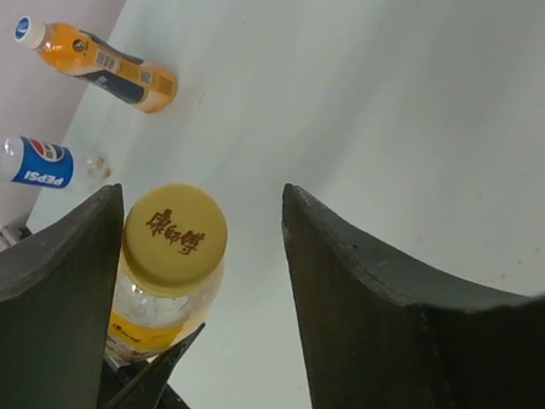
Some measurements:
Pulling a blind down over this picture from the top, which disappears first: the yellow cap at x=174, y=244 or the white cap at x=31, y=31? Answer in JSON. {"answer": "the white cap"}
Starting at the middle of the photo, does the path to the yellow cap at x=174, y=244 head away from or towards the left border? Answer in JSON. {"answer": "towards"}
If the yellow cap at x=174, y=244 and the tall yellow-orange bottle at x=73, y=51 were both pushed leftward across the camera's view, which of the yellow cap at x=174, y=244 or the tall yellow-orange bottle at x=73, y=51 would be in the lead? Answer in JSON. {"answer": "the tall yellow-orange bottle"}
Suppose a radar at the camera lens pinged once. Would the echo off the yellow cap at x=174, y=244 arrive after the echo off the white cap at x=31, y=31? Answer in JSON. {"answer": "no"}
